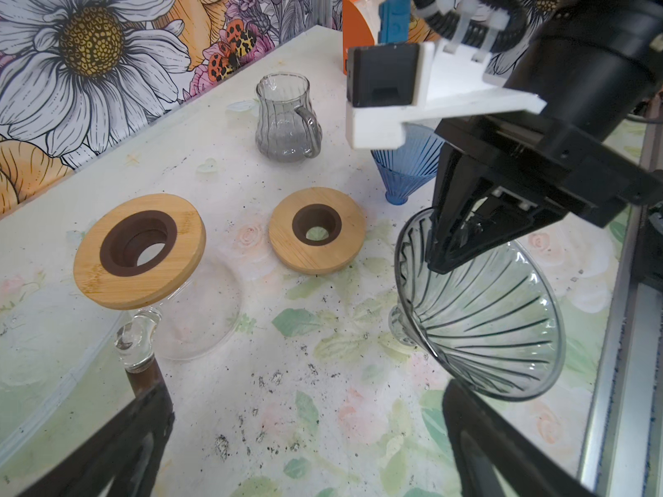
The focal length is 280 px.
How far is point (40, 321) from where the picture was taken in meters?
0.298

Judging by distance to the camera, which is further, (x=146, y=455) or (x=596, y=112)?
(x=596, y=112)

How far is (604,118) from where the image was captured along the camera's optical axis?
14.5 centimetres

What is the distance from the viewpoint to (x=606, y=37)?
0.430 ft

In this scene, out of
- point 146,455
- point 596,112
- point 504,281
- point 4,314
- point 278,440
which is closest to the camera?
point 146,455

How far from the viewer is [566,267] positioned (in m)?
0.357

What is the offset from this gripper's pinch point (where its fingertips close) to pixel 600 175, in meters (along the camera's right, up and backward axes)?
(0.128, 0.078, -0.040)

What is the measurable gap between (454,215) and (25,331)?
45.2 centimetres

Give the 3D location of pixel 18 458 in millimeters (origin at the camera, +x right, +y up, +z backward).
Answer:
(-283, -178, -234)

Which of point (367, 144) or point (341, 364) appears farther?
point (341, 364)

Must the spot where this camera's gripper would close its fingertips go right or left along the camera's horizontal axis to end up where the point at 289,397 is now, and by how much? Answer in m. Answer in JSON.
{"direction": "left", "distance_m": 0.032}

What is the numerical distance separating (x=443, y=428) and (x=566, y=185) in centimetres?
21.8

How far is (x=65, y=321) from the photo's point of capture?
0.983 feet

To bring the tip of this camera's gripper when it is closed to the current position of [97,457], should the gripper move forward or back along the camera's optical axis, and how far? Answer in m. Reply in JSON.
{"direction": "back", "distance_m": 0.034}

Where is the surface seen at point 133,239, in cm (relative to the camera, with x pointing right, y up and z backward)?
(-16.9, 0.7, -22.4)

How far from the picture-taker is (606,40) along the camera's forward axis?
0.431 ft

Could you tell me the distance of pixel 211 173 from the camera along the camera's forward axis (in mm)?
428

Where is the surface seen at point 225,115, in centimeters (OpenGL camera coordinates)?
(-20.3, 23.7, -50.8)

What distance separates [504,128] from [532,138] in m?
0.021

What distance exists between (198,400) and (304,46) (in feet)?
2.352

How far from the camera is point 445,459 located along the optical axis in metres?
0.253

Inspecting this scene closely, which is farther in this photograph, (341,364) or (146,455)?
(341,364)

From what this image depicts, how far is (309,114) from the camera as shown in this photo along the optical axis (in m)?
0.372

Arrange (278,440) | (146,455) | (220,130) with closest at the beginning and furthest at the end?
(146,455)
(278,440)
(220,130)

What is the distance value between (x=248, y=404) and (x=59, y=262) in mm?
312

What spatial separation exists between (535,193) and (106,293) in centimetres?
28.0

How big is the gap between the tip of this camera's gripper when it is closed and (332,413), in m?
0.196
